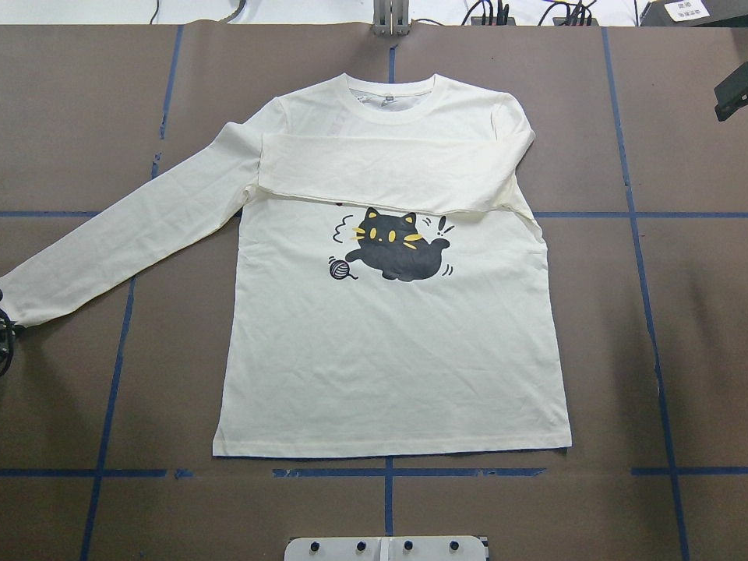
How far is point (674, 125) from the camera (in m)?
0.972
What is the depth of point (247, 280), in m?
0.852
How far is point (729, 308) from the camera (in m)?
0.850
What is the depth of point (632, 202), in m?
0.909
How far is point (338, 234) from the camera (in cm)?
88.1
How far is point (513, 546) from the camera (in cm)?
72.5
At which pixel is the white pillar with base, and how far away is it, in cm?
(386, 548), 69.8 cm
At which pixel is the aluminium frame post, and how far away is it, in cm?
(390, 17), 99.0 cm
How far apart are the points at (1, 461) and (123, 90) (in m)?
0.635
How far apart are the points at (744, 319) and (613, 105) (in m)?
0.426
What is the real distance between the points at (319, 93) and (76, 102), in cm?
43.5
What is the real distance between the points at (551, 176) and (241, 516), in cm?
71.1
